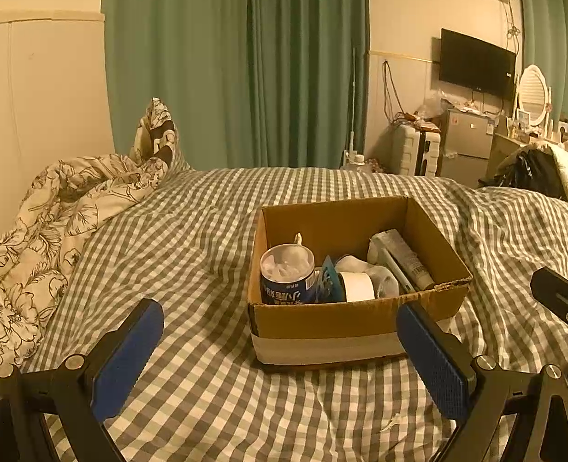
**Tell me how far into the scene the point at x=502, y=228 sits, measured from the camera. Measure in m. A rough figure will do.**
~0.41 m

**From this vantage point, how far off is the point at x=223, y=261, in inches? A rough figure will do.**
~17 in

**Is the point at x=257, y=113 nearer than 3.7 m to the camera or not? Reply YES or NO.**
YES

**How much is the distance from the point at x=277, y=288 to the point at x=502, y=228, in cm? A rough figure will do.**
~43 cm

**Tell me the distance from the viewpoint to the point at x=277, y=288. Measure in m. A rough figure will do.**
~0.30 m

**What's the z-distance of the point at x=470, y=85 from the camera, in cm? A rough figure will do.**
~167 cm

